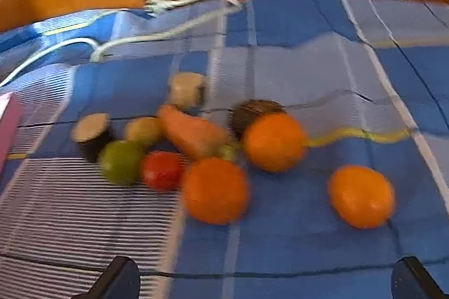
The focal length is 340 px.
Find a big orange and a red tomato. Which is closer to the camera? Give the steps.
Big orange: pixel (214, 189), depth: about 19.2 cm
Red tomato: pixel (162, 170), depth: about 21.9 cm
Depths: 19.2 < 21.9
Closer to the camera: big orange
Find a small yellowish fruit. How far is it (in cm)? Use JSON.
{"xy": [143, 130], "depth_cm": 25.4}
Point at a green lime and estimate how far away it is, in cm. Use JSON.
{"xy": [122, 161], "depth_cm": 22.2}
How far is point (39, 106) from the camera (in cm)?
33.2
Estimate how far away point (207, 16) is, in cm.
42.0
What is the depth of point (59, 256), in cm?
19.0
